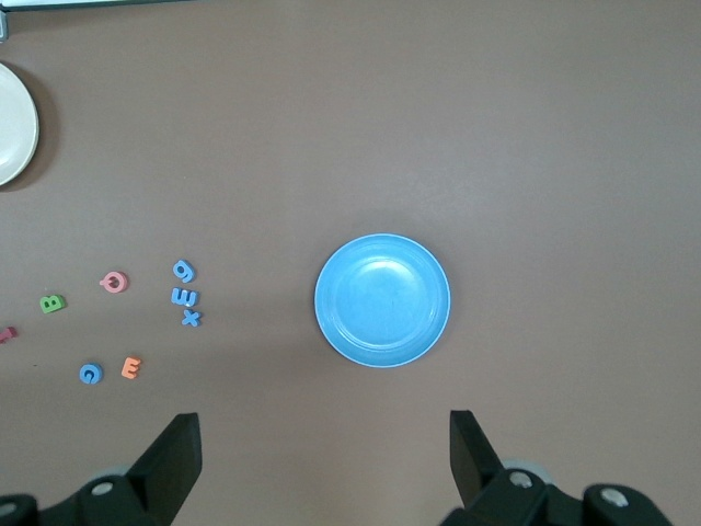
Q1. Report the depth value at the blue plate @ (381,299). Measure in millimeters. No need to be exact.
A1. 640 mm.

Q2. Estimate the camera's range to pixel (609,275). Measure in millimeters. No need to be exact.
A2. 627 mm.

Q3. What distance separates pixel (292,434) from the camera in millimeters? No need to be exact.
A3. 661 mm.

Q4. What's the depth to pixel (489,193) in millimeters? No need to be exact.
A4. 627 mm.

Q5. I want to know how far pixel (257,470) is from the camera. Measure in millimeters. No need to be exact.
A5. 666 mm.

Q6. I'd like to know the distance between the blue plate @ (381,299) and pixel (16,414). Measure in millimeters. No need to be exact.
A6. 614 mm.

